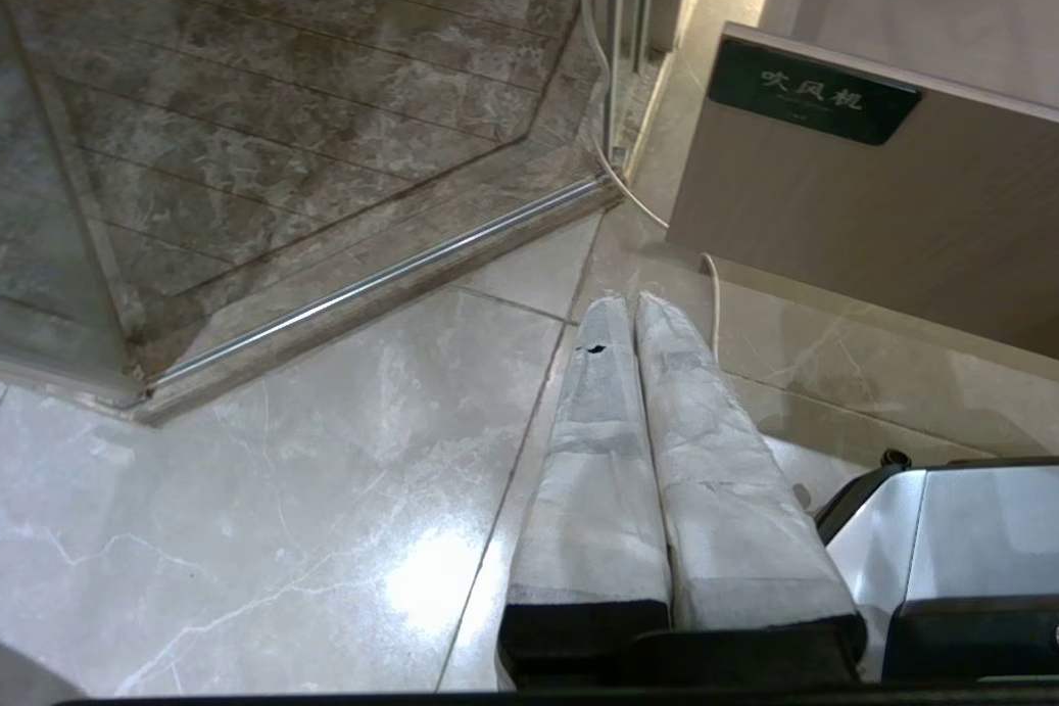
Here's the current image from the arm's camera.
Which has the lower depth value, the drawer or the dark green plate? The dark green plate.
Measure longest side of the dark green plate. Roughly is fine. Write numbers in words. Nine centimetres.
